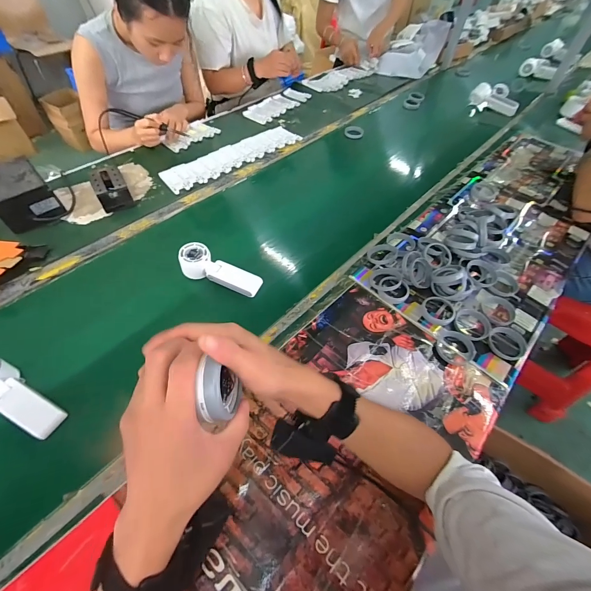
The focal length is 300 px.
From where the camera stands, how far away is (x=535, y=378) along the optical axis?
3.668ft

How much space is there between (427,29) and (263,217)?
132.5 cm

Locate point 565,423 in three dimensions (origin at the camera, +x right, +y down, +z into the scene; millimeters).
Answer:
(971, 458, 1091)

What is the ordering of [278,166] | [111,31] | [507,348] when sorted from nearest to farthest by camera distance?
1. [507,348]
2. [111,31]
3. [278,166]

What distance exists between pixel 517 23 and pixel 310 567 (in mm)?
2466

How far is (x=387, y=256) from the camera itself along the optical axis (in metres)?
0.627

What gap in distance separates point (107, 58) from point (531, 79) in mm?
1603

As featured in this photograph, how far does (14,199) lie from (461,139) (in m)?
1.693

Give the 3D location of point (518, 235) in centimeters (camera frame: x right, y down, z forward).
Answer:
(51.8, -13.9, 70.6)

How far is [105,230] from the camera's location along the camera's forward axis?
70.4 centimetres

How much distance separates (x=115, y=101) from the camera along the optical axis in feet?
3.014

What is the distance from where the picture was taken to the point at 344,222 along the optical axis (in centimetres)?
194.4

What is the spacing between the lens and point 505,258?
622 mm

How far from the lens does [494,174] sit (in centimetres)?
83.0

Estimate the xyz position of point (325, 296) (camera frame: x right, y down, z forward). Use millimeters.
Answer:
(58, 2, 577)

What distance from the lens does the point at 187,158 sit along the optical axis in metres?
0.873

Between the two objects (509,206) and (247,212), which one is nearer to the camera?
(509,206)

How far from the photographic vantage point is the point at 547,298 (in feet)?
1.885

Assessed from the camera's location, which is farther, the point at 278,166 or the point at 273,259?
the point at 273,259

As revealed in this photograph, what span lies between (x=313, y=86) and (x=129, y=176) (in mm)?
783

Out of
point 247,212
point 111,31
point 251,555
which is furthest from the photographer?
point 247,212

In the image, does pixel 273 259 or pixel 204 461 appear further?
pixel 273 259

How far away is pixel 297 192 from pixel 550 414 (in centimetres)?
171.8
